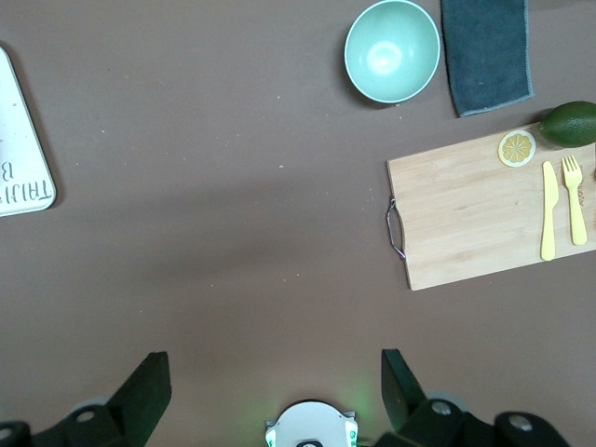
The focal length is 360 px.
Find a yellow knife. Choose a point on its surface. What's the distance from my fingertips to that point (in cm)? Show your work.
Where the fingertips would meet: pixel (276, 356), depth ≈ 16.4 cm
Yellow knife: pixel (551, 186), depth ≈ 59.3 cm
Ahead = object depth − fingertip depth = 59.3 − 16.4 = 42.9 cm
Right of the fingertips ≈ 42.9 cm
Down from the fingertips ≈ -12.3 cm
Straight-line distance = √(ahead² + right² + down²) = √(42.9² + 42.9² + (-12.3)²) = 61.9 cm
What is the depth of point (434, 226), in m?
0.61
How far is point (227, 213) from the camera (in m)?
0.61
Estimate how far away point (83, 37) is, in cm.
53.7
